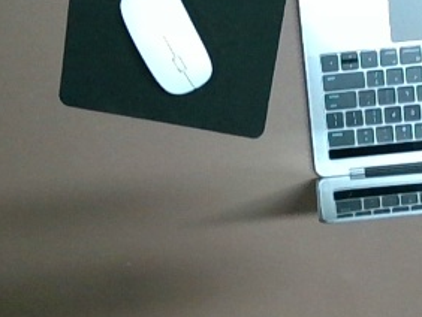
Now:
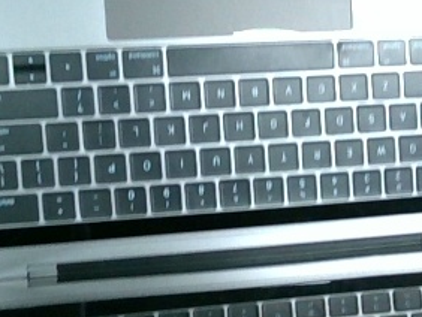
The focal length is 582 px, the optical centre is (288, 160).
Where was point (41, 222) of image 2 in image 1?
[356, 145]
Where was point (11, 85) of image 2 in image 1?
[339, 71]
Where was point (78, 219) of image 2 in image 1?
[375, 143]
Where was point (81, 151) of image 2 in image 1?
[377, 106]
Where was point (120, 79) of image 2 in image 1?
[398, 65]
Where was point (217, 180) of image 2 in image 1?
out of view
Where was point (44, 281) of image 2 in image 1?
[358, 176]
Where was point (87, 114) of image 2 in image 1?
[380, 85]
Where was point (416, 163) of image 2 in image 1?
out of view
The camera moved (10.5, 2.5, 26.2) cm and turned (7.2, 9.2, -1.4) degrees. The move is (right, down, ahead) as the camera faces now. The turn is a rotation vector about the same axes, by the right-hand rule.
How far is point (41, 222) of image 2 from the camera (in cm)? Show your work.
Same point in image 1: (356, 145)
Lens distortion: small
With the camera's turn undone = (356, 145) rotated by (-7.2, -9.2, 1.4) degrees = (262, 219)
Disparity in x = 262 − 41 = 221 px
Pixels from centre = 262 − 288 = -26 px
Depth = (focal length × move right − pixels from centre × move ahead) / disparity = (582 × 10.5 − (-26) × 26.2) / 221 = (6111 − (-681.2)) / 221 = 6792.2 / 221 = 30.7 cm
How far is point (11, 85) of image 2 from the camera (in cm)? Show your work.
Same point in image 1: (339, 71)
Lens distortion: small
With the camera's turn undone = (339, 71) rotated by (-7.2, -9.2, 1.4) degrees = (246, 145)
Disparity in x = 246 − 11 = 235 px
Pixels from centre = 246 − 288 = -42 px
Depth = (focal length × move right − pixels from centre × move ahead) / disparity = (582 × 10.5 − (-42) × 26.2) / 235 = (6111 − (-1100.4)) / 235 = 7211.4 / 235 = 30.7 cm
